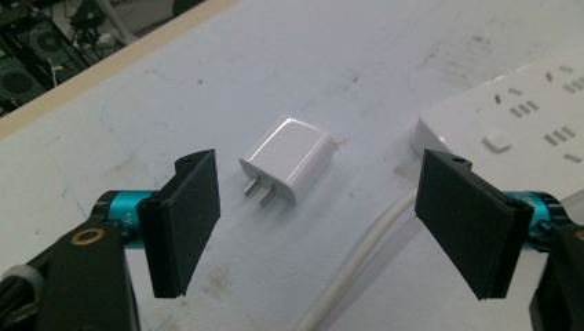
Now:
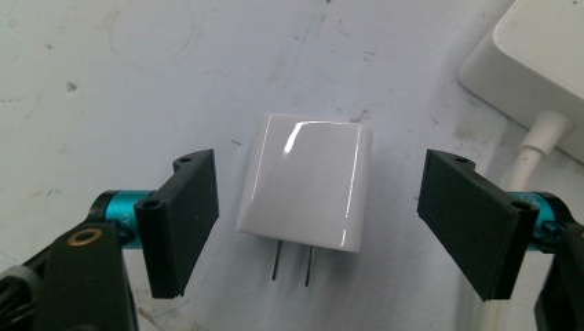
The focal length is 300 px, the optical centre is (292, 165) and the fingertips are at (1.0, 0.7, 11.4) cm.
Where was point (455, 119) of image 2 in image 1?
[398, 162]
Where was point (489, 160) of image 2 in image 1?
[406, 191]
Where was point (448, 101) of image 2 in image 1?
[399, 151]
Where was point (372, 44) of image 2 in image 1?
[368, 109]
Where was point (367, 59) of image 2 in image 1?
[360, 115]
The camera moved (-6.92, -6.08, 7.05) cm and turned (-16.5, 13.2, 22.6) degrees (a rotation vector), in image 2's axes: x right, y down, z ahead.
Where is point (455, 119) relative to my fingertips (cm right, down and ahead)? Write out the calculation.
Same point in image 1: (398, 162)
Lens distortion: small
Without the rotation = (398, 162) rotated by (16.5, -13.2, -22.6) degrees = (304, 49)
Parallax in x = 304 - 455 = -151 px
Pixels from centre = 304 - 292 = 12 px
Depth = (focal length * move right - pixels from centre * move ahead) / parallax = (300 * (-6.92) - 12 * 7.05) / (-151) = (-2076 - 84.6) / (-151) = -2160.6 / (-151) = 14.3 cm
Right of the camera = (x - centre x) * depth / focal length = (455 - 292) * 14.3 / 300 = 7.8 cm
Down from the camera = (y - centre y) * depth / focal length = (119 - 165) * 14.3 / 300 = -2.2 cm
From the fingertips = (right, down, depth) - fingertips = (7.8, -2.2, 14.3) - (1.0, 0.7, 11.4) = (6.8, -2.9, 2.9) cm
Between the fingers? no
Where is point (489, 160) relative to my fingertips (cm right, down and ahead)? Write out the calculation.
Same point in image 1: (406, 191)
Lens distortion: small
Without the rotation = (406, 191) rotated by (16.5, -13.2, -22.6) degrees = (320, 75)
Parallax in x = 320 - 489 = -169 px
Pixels from centre = 320 - 292 = 28 px
Depth = (focal length * move right - pixels from centre * move ahead) / parallax = (300 * (-6.92) - 28 * 7.05) / (-169) = (-2076 - 197.4) / (-169) = -2273.4 / (-169) = 13.5 cm
Right of the camera = (x - centre x) * depth / focal length = (489 - 292) * 13.5 / 300 = 8.9 cm
Down from the camera = (y - centre y) * depth / focal length = (160 - 165) * 13.5 / 300 = -0.2 cm
From the fingertips = (right, down, depth) - fingertips = (8.9, -0.2, 13.5) - (1.0, 0.7, 11.4) = (7.9, -0.9, 2.1) cm
Between the fingers? no
